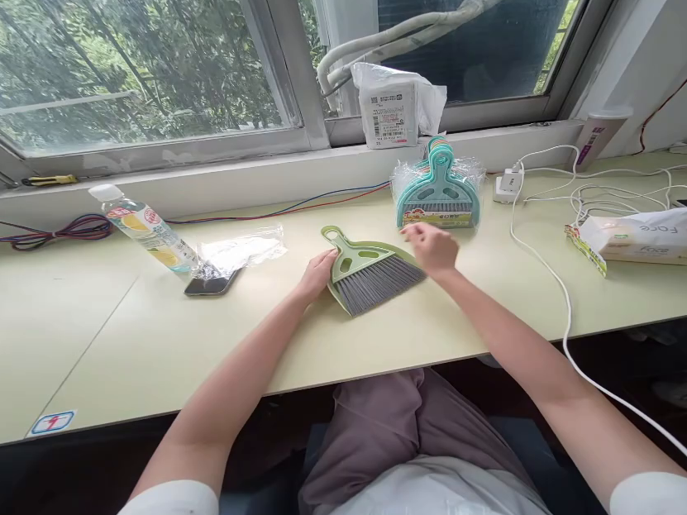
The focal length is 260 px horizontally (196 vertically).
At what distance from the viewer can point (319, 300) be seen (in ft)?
1.331

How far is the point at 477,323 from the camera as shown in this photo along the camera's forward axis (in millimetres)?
324

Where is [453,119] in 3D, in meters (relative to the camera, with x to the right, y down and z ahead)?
(0.327, -0.540, 0.746)

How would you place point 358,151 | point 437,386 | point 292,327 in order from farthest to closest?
1. point 358,151
2. point 437,386
3. point 292,327

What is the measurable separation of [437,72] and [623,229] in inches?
54.01

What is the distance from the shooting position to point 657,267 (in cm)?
38.2

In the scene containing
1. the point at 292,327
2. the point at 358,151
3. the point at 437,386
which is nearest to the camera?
the point at 292,327

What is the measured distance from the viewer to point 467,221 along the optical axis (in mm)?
527

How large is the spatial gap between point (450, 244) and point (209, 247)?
0.476 metres

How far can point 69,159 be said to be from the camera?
2.193 feet

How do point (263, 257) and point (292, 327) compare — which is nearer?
point (292, 327)

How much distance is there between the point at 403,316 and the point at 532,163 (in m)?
0.675

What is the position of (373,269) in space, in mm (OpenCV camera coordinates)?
(52, 27, 443)

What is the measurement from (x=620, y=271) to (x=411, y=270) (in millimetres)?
334

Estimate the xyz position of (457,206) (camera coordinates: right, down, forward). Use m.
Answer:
(0.231, -0.137, 0.510)

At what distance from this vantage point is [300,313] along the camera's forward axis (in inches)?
15.04

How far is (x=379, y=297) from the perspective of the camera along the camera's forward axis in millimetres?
416

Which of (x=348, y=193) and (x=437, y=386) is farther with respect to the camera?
(x=348, y=193)

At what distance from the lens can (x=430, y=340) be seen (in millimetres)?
370

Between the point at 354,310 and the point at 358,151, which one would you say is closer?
the point at 354,310

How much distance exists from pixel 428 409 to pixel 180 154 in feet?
2.940

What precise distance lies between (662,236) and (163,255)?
0.832 m

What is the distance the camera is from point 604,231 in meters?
0.394
